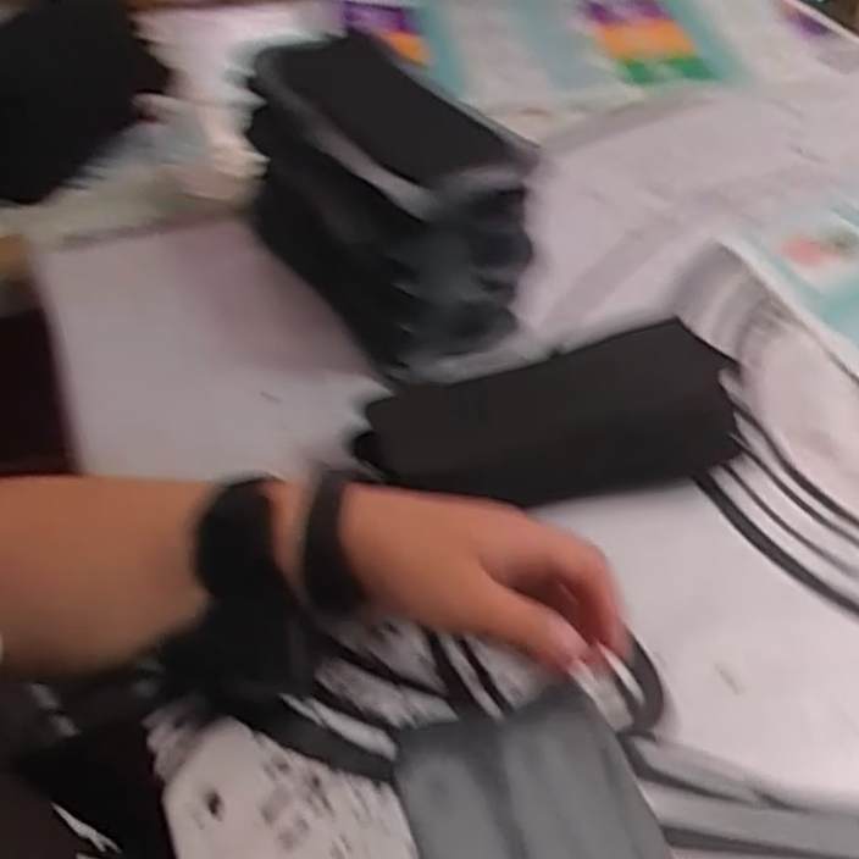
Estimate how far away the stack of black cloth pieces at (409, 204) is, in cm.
60.8
